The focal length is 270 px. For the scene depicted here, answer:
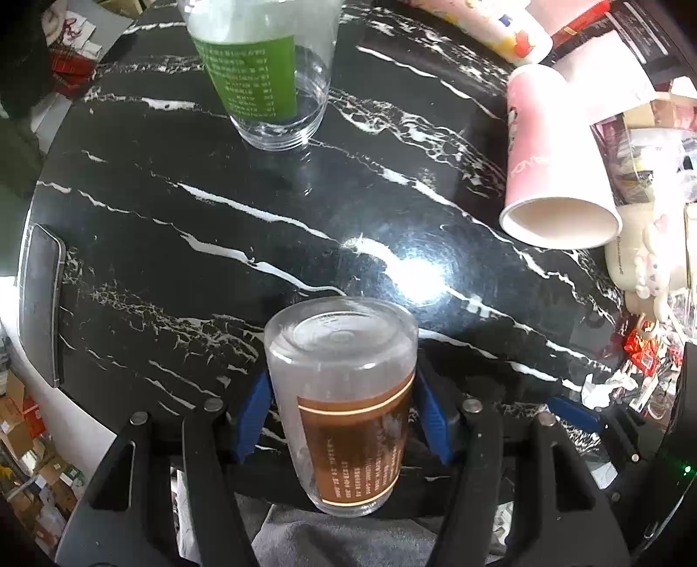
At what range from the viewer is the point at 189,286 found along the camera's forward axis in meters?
0.153

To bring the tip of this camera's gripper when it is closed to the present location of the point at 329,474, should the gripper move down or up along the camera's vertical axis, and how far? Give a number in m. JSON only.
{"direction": "down", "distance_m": 0.047}

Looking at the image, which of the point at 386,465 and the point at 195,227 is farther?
the point at 195,227

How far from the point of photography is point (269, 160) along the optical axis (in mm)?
156

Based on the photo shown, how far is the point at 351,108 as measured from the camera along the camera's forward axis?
0.160 meters

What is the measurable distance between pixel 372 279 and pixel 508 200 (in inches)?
4.09

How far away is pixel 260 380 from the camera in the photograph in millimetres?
91

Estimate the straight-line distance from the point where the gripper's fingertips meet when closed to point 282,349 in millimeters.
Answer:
47

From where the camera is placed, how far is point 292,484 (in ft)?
0.552

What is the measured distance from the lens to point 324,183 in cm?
16.1

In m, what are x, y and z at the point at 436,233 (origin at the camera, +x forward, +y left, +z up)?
(0.172, -0.062, 0.031)

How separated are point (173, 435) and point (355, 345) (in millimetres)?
70

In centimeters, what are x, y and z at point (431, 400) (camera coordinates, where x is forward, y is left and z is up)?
(8.1, -3.0, -4.1)

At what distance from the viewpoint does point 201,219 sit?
152mm

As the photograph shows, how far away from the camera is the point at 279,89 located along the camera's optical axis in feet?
0.293

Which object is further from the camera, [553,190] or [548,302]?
[548,302]

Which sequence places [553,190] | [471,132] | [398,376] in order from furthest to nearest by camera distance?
[471,132]
[553,190]
[398,376]

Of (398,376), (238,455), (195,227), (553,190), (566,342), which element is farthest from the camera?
(566,342)

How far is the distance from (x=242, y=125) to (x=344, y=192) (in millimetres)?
75

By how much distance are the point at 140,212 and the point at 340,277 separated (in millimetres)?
150

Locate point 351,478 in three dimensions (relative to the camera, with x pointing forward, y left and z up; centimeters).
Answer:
(9.0, -0.3, -8.3)

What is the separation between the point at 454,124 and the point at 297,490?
0.321m

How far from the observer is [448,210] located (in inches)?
6.79

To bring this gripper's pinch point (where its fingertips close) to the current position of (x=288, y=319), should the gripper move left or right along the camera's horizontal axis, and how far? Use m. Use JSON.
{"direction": "left", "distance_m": 0.021}

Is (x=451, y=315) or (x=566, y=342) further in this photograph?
(x=566, y=342)

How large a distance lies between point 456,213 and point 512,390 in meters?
0.162

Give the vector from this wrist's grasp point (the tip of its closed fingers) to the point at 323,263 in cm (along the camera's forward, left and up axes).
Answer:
(3.3, 1.2, 4.5)
